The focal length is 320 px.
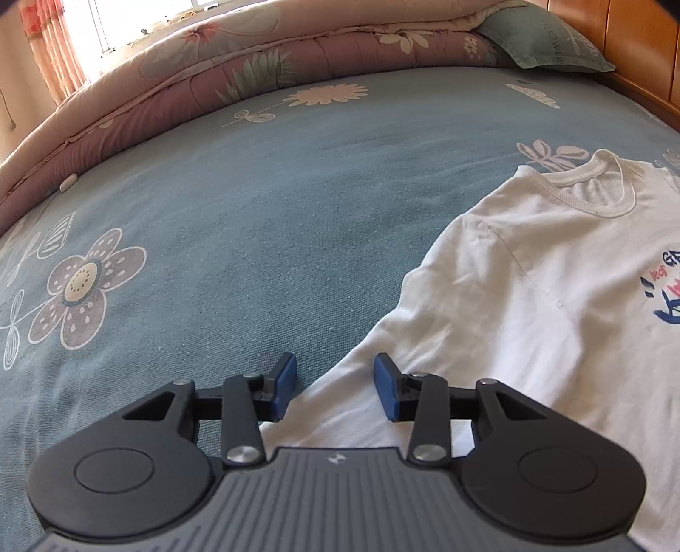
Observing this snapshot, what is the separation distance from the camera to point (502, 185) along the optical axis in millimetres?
238

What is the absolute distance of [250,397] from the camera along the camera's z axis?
0.090 metres

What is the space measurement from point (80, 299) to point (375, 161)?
32.7 centimetres

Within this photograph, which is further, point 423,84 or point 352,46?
point 352,46

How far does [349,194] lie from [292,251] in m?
0.079

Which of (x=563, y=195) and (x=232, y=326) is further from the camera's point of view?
(x=563, y=195)

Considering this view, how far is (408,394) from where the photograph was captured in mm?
106

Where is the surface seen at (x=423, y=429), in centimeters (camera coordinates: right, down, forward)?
(2.2, 3.6, 7.2)

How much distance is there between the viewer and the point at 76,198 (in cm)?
41.9

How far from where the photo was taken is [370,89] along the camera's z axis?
488mm

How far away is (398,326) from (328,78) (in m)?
0.629

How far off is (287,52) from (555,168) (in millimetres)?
560

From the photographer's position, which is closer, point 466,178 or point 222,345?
point 222,345

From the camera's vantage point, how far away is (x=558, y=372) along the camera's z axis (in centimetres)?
12.5

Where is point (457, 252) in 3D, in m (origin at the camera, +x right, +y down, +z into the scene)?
(0.082, -0.023, 0.204)

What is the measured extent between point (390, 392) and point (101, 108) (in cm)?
78.5

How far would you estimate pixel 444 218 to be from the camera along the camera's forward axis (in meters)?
0.234

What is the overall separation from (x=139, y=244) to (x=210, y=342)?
165 mm

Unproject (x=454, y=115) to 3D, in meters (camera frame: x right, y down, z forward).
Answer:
(0.162, -0.235, 0.369)

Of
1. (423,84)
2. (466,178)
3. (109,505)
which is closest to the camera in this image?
(109,505)

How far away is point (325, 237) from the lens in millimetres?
232

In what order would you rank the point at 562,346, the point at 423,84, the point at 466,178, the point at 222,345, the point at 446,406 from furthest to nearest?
the point at 423,84 > the point at 466,178 > the point at 222,345 > the point at 562,346 > the point at 446,406

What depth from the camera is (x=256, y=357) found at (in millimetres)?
174
